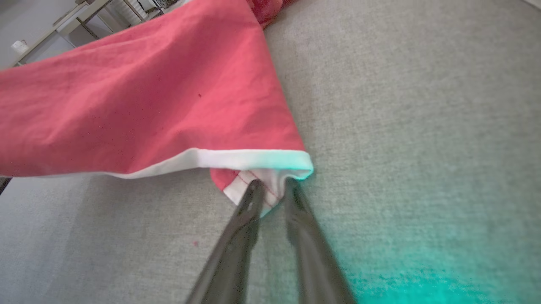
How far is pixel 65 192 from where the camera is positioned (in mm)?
194

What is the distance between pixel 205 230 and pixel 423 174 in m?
0.101

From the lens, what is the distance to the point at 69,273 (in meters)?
0.139

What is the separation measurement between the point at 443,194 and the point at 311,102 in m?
0.075

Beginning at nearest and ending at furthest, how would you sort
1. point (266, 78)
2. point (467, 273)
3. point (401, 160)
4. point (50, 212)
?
point (467, 273) → point (401, 160) → point (266, 78) → point (50, 212)

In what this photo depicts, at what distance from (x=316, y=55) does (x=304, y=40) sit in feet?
0.082

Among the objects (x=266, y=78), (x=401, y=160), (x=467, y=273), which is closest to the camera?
(x=467, y=273)

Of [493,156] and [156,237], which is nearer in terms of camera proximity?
[493,156]

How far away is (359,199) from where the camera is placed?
0.084 m

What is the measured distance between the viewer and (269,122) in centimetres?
9.7

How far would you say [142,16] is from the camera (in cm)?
258.2

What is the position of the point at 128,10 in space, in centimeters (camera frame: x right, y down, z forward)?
(-175.2, -195.0, 245.6)

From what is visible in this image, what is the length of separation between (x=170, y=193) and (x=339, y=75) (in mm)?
123

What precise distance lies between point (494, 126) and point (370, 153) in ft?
0.150

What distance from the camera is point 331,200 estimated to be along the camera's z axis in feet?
0.290

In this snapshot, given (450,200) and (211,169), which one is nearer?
(450,200)

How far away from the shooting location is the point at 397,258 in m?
0.071

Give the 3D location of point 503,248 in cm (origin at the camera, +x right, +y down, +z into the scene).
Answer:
(7.2, 2.5, 6.1)

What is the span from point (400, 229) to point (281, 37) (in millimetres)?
162

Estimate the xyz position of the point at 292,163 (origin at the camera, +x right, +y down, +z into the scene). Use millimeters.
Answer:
(9, -2, 91)

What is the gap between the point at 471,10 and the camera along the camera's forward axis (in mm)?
106

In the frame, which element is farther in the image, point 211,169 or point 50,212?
point 50,212

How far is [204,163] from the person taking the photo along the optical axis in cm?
10.5
